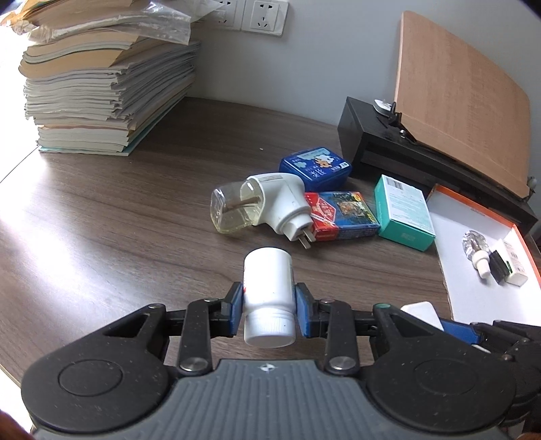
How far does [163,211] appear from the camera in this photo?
246 mm

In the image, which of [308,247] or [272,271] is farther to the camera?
[308,247]

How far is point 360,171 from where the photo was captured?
1.221 feet

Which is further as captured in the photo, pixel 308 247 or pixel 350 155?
pixel 350 155

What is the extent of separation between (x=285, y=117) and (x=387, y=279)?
0.377 metres

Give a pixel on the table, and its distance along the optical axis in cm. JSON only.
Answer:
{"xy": [101, 237], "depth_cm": 20.9}

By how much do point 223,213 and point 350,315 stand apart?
0.501 ft

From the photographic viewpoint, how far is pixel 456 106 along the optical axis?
0.997 feet

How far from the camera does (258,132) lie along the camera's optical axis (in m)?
0.403

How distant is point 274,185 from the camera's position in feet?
0.727

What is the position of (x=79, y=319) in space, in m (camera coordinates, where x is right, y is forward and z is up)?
(-0.152, 0.152, -0.072)

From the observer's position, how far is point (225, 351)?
16.5 cm

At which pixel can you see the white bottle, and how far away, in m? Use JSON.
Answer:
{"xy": [268, 294], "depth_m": 0.131}

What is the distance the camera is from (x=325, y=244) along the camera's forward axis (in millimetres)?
253

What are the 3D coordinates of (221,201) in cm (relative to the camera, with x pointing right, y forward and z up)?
(-4.0, 21.1, 2.5)

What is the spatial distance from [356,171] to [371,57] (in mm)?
268

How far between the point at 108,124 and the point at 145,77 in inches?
3.23

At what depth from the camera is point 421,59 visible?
29.0cm

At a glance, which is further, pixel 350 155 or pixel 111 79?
pixel 350 155
